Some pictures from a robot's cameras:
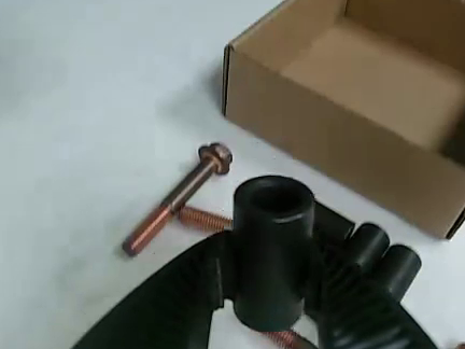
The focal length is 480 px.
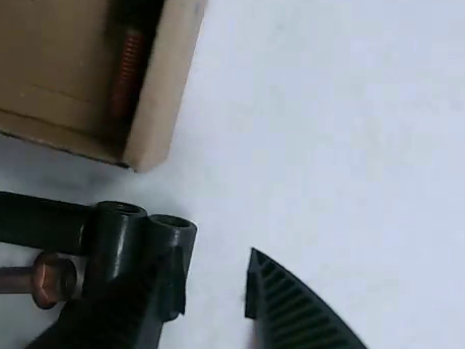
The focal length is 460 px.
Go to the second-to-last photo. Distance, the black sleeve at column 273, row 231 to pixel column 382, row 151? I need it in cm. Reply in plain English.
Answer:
They're about 14.8 centimetres apart.
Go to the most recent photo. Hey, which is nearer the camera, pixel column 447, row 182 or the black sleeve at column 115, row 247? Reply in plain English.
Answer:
I'd say the black sleeve at column 115, row 247.
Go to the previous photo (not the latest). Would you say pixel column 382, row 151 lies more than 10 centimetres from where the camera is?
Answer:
Yep
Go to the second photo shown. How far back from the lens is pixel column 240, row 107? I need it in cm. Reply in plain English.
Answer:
15.9 centimetres from the camera.
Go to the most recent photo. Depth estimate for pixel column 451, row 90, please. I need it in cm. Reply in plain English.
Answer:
I'd estimate 15.8 centimetres.
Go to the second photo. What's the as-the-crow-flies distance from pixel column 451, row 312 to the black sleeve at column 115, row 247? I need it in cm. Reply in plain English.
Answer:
That's roughly 12.1 centimetres.
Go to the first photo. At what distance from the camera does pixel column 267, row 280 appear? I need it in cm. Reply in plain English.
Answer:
About 12.3 centimetres.
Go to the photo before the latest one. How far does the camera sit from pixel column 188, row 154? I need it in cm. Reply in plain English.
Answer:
Roughly 28.4 centimetres.
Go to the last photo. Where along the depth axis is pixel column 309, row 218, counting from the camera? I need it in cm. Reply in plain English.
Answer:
16.3 centimetres, roughly.
